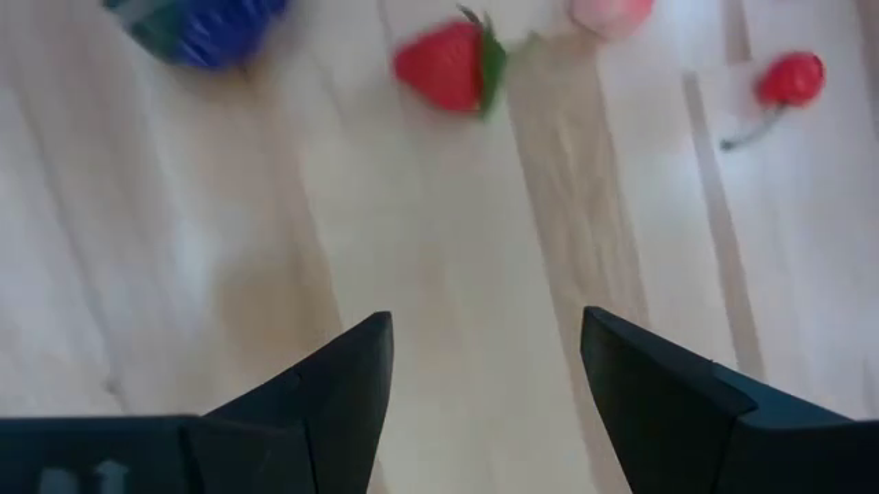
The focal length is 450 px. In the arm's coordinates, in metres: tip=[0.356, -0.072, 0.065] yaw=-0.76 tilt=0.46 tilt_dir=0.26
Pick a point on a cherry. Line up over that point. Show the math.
Cherry: pixel (790, 80)
Where the gripper would land: (425, 307)
Gap right in the picture: about 0.167 m
Gap up in the picture: about 0.101 m
Picture right, in the arm's axes = (cos(yaw), sin(yaw)) = (cos(-0.76), sin(-0.76)) = (0.725, -0.689)
Picture up, in the arm's axes = (-sin(yaw), cos(yaw)) = (0.689, 0.725)
Move = gap right * picture right + gap up * picture up = 0.167 * (0.725, -0.689) + 0.101 * (0.689, 0.725) = (0.191, -0.042) m
New position = tip + move = (0.356, -0.072) + (0.191, -0.042) = (0.547, -0.114) m
Length of the move = sqrt(0.191^2 + (-0.042)^2) = 0.196 m
Lined up to begin with (within 0.02 m)? 0.196 >= 0.02, so no
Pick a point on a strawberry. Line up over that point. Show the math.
Strawberry: pixel (447, 66)
Where the gripper would land: (425, 307)
Gap right in the picture: about 0.002 m
Gap up in the picture: about 0.085 m
Picture right, in the arm's axes = (cos(yaw), sin(yaw)) = (cos(-0.76), sin(-0.76)) = (0.725, -0.689)
Picture up, in the arm's axes = (-sin(yaw), cos(yaw)) = (0.689, 0.725)
Move = gap right * picture right + gap up * picture up = 0.002 * (0.725, -0.689) + 0.085 * (0.689, 0.725) = (0.060, 0.060) m
New position = tip + move = (0.356, -0.072) + (0.060, 0.060) = (0.416, -0.012) m
Length of the move = sqrt(0.060^2 + 0.060^2) = 0.085 m
Lined up to begin with (within 0.02 m)? 0.085 >= 0.02, so no
